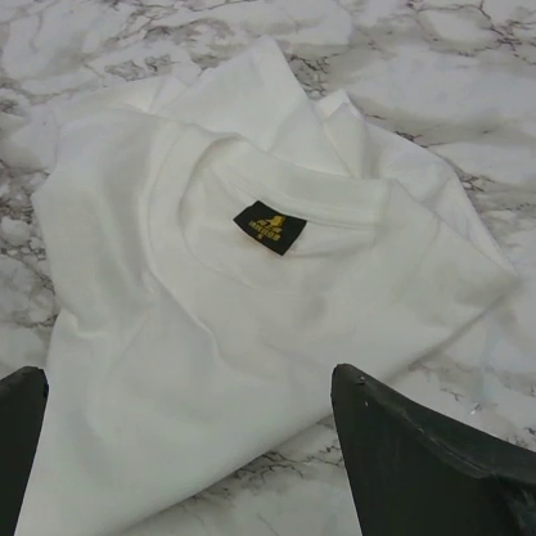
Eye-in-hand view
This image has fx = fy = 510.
The straight-line distance between the gripper tips and the fabric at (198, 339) is 17 centimetres.
